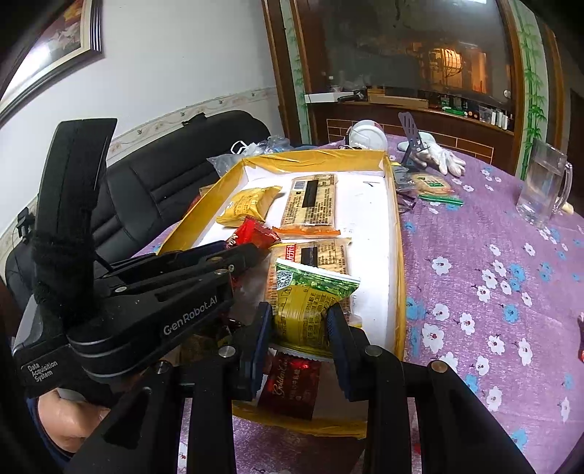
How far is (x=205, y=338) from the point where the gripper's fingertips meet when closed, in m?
0.07

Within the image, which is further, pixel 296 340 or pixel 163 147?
pixel 163 147

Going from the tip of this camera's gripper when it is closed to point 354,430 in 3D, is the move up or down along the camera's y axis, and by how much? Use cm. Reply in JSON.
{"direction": "down", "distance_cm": 5.4}

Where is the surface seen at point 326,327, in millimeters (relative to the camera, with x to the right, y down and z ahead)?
(15, 40, 110)

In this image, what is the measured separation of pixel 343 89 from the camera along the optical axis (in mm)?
1182

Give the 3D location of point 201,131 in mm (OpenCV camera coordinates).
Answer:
(-542, -671, 1055)

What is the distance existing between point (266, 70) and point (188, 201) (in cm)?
129.8

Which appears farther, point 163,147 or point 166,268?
point 163,147

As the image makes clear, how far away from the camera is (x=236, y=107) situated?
133.1 cm

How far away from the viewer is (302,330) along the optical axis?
11.1 cm

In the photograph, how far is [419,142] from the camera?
0.36 m

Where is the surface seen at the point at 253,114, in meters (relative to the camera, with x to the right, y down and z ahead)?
(-0.338, -1.027, 1.454)

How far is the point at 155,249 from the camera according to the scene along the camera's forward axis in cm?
28.3

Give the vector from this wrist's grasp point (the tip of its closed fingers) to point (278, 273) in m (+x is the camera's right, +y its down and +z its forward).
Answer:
(-0.013, -0.023, 0.006)

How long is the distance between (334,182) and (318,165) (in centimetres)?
6.1

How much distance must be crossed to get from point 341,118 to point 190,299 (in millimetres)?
1361

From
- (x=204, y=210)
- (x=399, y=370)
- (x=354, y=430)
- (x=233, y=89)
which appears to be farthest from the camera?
(x=233, y=89)

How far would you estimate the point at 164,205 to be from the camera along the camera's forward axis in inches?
36.46

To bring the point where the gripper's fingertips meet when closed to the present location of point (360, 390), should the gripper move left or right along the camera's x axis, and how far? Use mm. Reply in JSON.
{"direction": "right", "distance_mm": 20}

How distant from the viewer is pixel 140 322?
61 mm

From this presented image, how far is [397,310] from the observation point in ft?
0.43

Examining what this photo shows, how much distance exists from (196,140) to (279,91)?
730 mm

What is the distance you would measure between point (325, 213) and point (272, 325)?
147 mm

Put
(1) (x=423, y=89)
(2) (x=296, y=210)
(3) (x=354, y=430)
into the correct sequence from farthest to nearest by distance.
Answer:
(1) (x=423, y=89) > (2) (x=296, y=210) > (3) (x=354, y=430)

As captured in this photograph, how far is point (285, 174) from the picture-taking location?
33.8 centimetres

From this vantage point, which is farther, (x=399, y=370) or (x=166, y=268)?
(x=166, y=268)

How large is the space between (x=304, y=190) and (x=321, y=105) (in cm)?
122.5
